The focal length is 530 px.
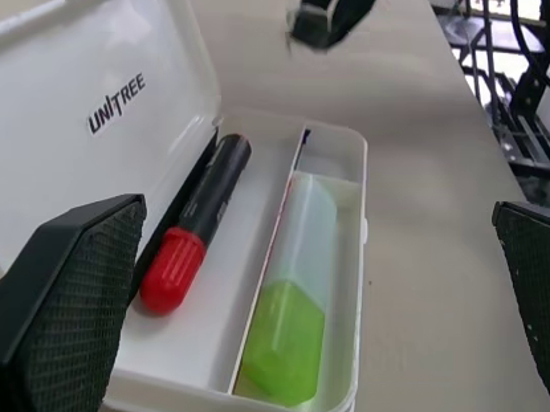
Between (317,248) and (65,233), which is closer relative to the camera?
(65,233)

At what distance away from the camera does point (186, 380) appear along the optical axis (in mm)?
163

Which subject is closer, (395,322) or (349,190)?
(395,322)

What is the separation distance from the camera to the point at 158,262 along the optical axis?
0.19 m

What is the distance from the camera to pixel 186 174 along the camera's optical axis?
246 mm

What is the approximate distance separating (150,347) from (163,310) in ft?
0.05

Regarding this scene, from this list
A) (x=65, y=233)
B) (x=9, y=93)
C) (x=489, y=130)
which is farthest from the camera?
(x=489, y=130)

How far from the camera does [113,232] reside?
0.09 metres

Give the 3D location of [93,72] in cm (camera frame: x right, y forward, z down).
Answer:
(-6.8, 19.4, -5.0)

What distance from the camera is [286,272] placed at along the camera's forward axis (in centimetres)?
19.5

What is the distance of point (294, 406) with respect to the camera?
0.533 feet

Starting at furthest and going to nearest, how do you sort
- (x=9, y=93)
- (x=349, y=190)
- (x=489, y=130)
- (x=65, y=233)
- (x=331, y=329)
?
(x=489, y=130) > (x=349, y=190) > (x=331, y=329) > (x=9, y=93) > (x=65, y=233)

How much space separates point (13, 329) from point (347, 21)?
259 mm

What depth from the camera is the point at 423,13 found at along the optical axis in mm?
618

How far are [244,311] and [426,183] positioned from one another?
140 millimetres

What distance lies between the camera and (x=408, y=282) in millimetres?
216

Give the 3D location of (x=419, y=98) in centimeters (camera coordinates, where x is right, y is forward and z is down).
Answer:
(10.8, 38.8, -8.1)

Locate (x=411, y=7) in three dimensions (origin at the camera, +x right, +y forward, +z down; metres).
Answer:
(0.169, 0.635, -0.248)

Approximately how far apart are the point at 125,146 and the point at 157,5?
8.6 cm

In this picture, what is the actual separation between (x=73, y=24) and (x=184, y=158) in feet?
0.29

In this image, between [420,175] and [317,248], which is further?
[420,175]

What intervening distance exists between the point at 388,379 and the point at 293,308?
0.04 m

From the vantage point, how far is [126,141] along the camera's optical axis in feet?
0.70
